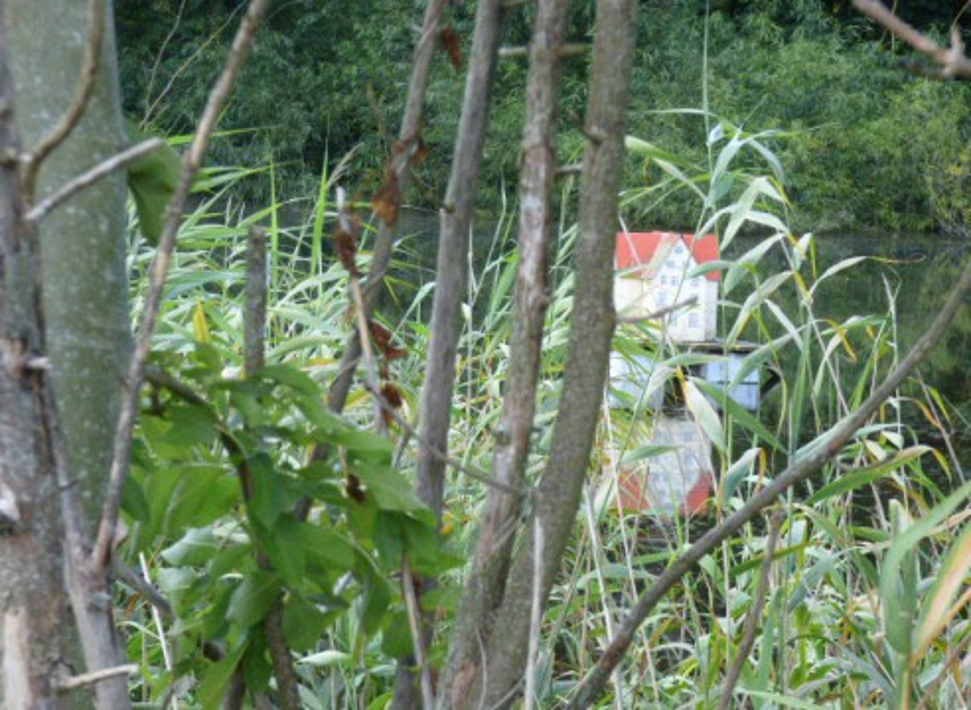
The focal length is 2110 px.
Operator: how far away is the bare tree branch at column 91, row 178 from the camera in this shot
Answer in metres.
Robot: Roughly 2.560 m.
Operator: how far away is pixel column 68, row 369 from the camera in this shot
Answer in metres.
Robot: Roughly 3.041 m.
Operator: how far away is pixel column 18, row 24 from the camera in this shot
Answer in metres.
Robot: Roughly 2.988 m.
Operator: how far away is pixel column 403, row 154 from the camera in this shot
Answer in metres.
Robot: Roughly 3.533 m.
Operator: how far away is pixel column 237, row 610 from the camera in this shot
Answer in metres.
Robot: Roughly 3.317 m.
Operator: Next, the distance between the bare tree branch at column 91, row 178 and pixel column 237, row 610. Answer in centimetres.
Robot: About 98.0 cm.
